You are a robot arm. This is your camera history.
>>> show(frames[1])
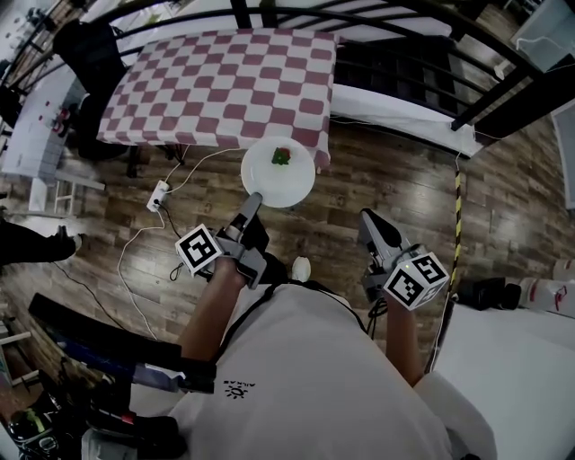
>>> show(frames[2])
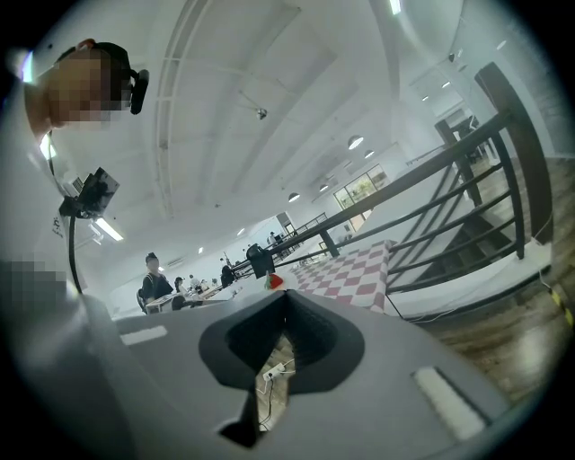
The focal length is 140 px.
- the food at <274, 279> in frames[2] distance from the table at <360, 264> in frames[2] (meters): 0.64
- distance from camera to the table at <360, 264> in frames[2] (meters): 0.73
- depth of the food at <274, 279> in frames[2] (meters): 0.30
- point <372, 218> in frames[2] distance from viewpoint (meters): 2.22
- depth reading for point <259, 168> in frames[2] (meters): 4.83
